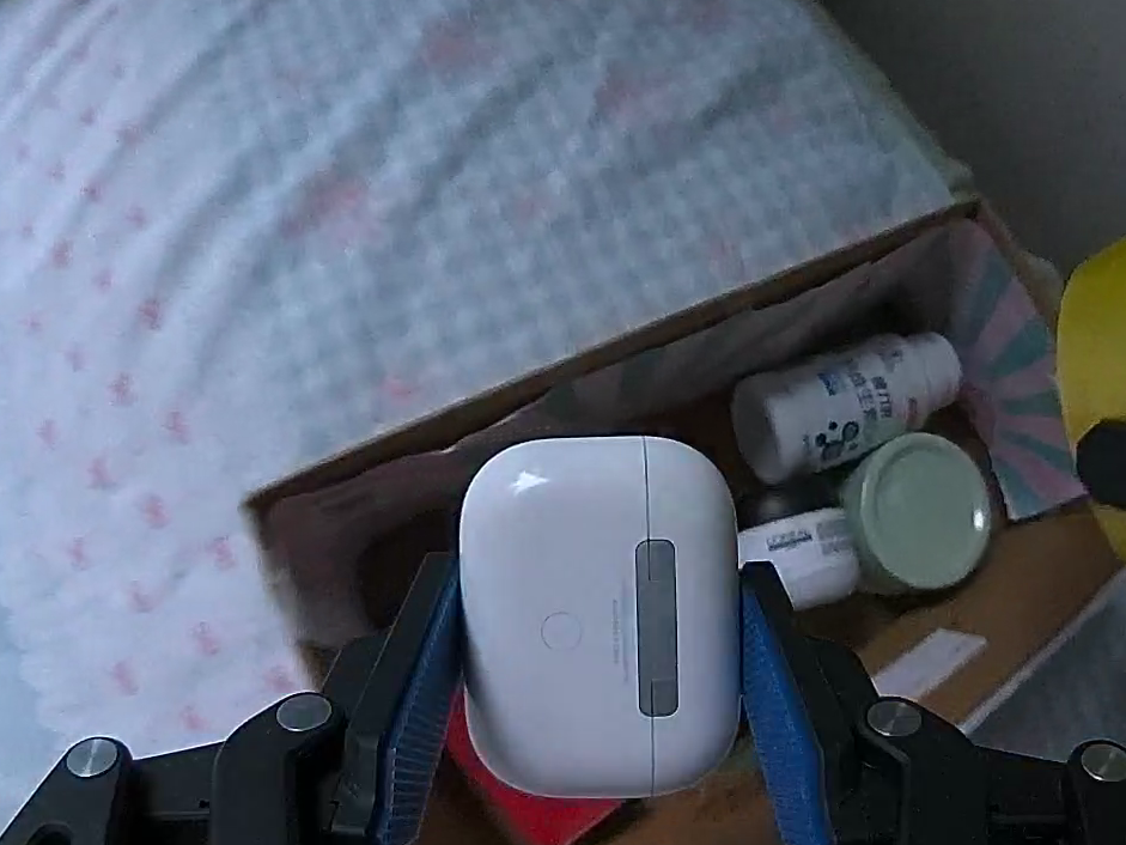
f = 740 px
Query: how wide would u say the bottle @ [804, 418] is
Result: Roughly 0.044 m.
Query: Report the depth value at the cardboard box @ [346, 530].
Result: Roughly 0.254 m.
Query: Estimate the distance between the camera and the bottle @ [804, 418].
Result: Roughly 0.287 m.
